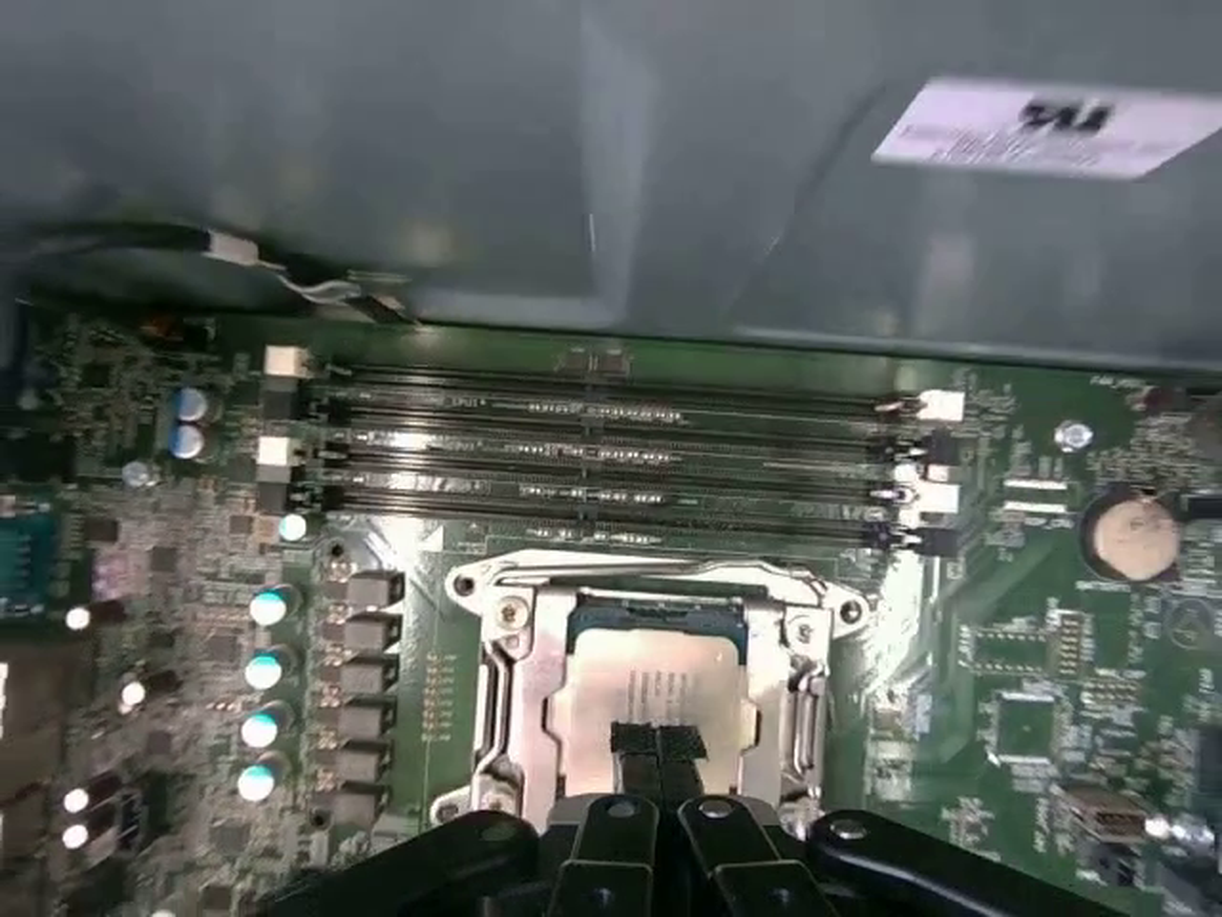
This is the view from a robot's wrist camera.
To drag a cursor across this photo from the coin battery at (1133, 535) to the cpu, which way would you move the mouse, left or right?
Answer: left
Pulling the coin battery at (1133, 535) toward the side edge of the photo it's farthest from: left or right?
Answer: left
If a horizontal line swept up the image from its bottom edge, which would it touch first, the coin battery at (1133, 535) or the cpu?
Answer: the cpu
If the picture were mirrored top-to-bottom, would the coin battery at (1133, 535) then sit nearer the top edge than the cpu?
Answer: no
